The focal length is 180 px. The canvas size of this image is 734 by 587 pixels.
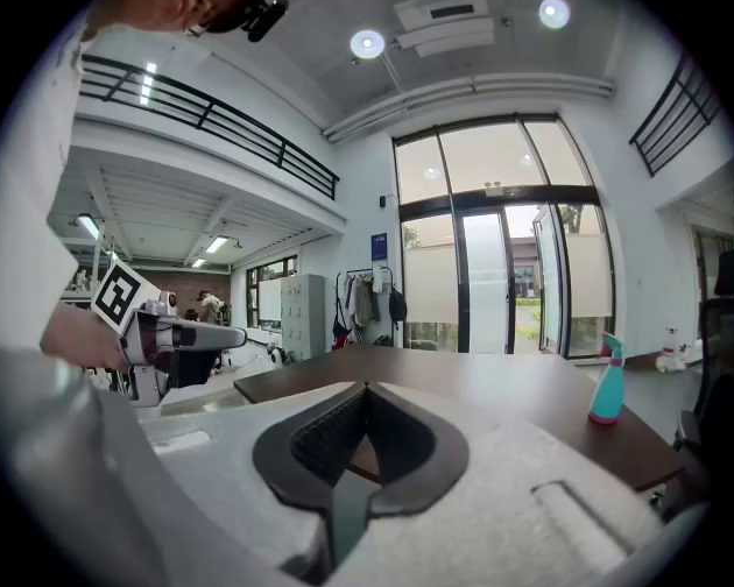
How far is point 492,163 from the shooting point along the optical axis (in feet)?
7.127

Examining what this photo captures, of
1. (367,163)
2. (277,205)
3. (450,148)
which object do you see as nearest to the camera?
(277,205)

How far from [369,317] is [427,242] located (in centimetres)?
153.5

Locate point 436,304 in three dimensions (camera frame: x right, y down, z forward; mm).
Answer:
(1101, 174, 2702)

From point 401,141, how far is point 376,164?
0.865 m

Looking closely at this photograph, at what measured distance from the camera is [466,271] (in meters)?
2.441

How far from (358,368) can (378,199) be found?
2930 millimetres

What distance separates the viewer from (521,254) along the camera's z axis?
220.3 cm

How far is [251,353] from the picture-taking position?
385.5 cm

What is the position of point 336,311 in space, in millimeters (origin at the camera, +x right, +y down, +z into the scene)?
(-525, 307, 2973)

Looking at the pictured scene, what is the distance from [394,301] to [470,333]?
1289 mm

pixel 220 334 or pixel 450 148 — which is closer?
pixel 220 334

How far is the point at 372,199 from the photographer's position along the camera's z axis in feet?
9.631

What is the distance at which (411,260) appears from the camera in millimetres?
2900

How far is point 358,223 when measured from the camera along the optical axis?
3065 millimetres

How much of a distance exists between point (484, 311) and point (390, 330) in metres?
1.444

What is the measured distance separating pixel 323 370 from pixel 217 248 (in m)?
3.997

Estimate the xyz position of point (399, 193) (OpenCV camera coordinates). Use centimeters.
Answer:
(58.1, -182.0, 296.8)

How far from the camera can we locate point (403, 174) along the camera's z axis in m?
2.960

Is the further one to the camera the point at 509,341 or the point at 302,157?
the point at 302,157

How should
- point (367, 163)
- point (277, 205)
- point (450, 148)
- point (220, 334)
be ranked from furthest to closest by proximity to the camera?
point (367, 163)
point (450, 148)
point (277, 205)
point (220, 334)

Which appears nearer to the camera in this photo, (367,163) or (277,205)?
(277,205)

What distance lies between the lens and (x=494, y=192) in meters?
2.122
